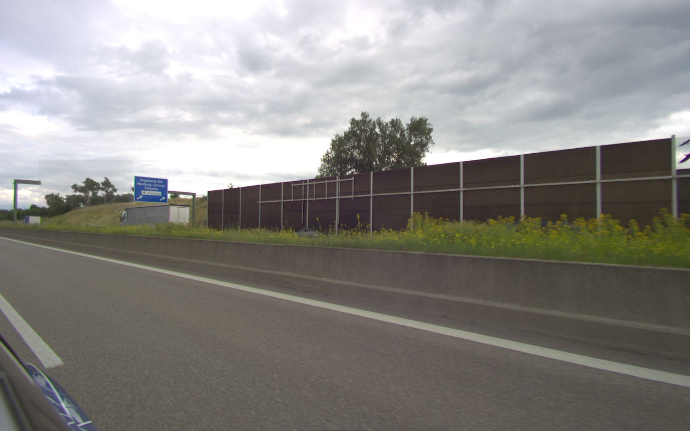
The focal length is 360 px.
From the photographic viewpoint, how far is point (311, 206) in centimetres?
4473

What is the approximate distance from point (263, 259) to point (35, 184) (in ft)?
196

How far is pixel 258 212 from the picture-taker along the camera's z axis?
171 feet

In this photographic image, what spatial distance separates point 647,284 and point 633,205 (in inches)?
1022

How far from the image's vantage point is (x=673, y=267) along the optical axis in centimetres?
400

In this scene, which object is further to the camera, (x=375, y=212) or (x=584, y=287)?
(x=375, y=212)

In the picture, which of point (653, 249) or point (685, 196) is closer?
point (653, 249)

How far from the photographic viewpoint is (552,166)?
1076 inches

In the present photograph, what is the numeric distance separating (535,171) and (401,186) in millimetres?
12085

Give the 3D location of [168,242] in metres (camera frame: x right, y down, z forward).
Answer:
(-5.84, 0.95, 12.19)

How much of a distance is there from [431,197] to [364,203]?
312 inches

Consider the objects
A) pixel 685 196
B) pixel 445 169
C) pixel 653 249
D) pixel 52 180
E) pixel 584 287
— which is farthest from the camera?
pixel 52 180

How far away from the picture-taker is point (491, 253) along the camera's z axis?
554cm

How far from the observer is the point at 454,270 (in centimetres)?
539

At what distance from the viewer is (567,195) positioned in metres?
26.6

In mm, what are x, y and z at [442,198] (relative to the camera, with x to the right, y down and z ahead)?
(9556, -1468, 33122)

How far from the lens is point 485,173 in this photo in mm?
30628

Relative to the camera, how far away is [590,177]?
25729 mm

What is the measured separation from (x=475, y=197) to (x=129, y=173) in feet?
182

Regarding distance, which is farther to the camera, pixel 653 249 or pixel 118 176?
pixel 118 176

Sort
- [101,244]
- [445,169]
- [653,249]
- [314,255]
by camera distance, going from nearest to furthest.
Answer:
[653,249]
[314,255]
[101,244]
[445,169]

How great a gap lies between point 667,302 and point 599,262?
2.34 feet

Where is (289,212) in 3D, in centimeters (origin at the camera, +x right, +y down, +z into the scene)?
(-668, -17, 4741)
